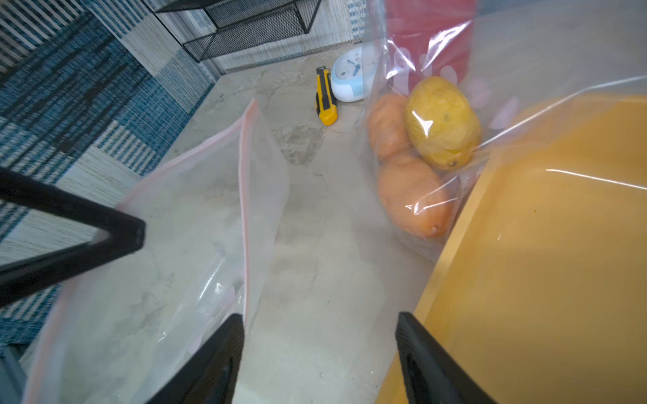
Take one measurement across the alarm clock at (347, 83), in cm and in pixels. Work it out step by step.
True size ~ 9.0 cm
Edge pixels: (339, 100), (361, 54)
Size in pixels = sqrt((361 - 339)**2 + (100 - 54)**2) = 51 px
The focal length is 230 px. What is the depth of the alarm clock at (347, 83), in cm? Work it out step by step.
Depth = focal length * true size / size in pixels = 230 * 9.0 / 51 = 40.6 cm
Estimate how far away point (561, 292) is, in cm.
18.1
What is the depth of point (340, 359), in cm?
21.5
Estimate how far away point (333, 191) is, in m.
0.317
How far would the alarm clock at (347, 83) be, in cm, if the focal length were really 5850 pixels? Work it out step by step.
Depth = focal length * true size / size in pixels = 5850 * 9.0 / 51 = 1032.4 cm
